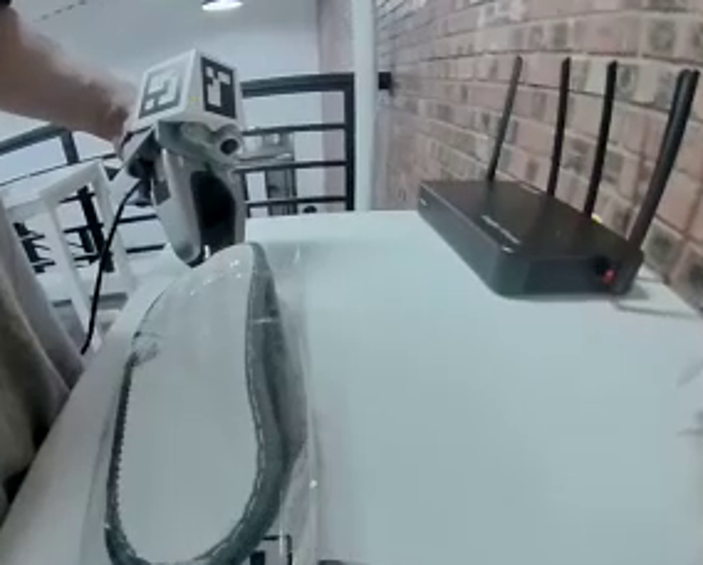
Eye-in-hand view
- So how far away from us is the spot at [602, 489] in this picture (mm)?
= 174
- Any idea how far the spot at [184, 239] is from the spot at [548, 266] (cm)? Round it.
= 32
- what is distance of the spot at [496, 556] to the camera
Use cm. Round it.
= 14
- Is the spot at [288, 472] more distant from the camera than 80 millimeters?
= yep
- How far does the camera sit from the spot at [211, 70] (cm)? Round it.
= 32
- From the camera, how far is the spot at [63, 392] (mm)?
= 220
